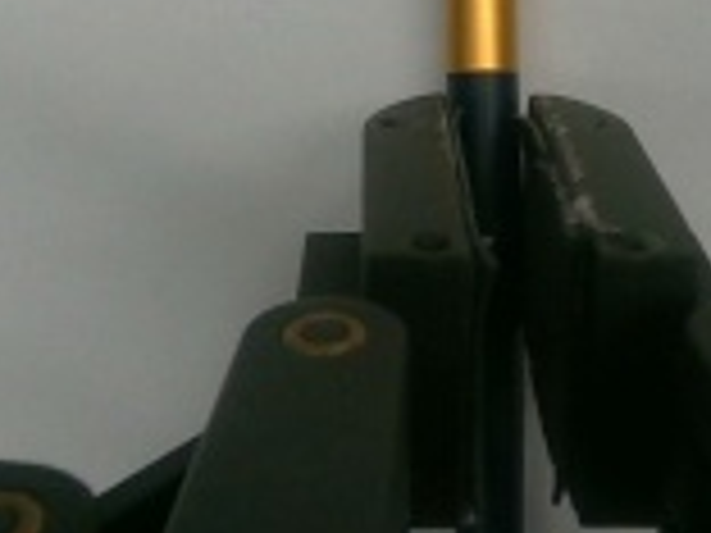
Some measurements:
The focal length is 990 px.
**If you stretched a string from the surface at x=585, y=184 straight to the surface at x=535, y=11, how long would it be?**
0.034 m

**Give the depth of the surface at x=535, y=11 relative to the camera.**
0.107 m

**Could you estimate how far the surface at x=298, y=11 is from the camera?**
0.108 m

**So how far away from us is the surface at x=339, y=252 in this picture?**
0.090 m

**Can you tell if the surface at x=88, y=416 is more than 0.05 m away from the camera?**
yes

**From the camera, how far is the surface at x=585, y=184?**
0.080 m

